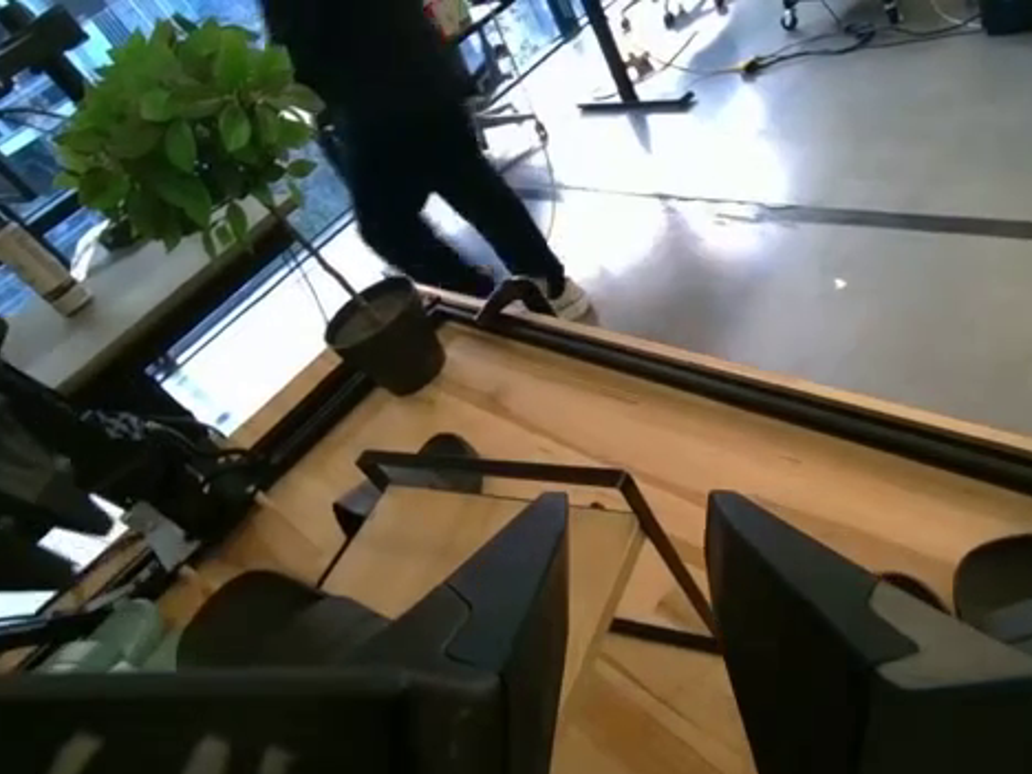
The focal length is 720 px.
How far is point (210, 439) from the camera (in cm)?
82.6
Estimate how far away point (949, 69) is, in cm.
245.7
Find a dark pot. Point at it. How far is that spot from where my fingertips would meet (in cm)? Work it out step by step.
Where the fingertips would meet: pixel (647, 517), depth ≈ 10.9 cm
Dark pot: pixel (384, 342), depth ≈ 77.6 cm
Ahead = object depth − fingertip depth = 77.6 − 10.9 = 66.7 cm
Right of the fingertips ≈ -22.1 cm
Down from the fingertips ≈ -7.6 cm
Straight-line distance = √(ahead² + right² + down²) = √(66.7² + (-22.1)² + (-7.6)²) = 70.7 cm
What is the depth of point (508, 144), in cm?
372.1
